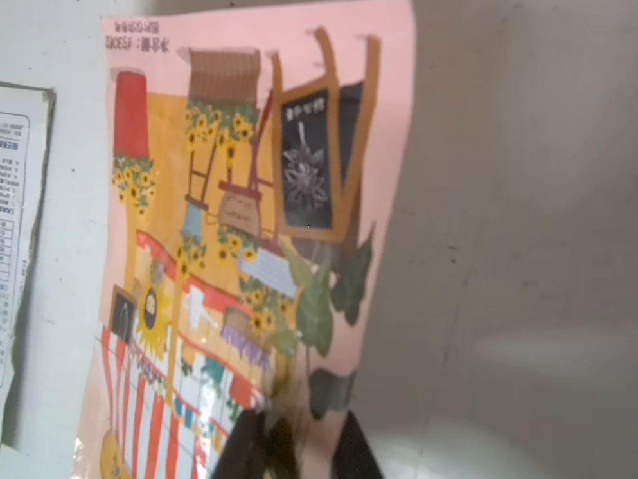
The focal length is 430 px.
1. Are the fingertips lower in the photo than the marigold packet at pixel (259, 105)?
yes
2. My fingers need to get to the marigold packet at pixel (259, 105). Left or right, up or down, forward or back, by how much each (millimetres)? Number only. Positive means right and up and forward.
[-7, +59, +36]
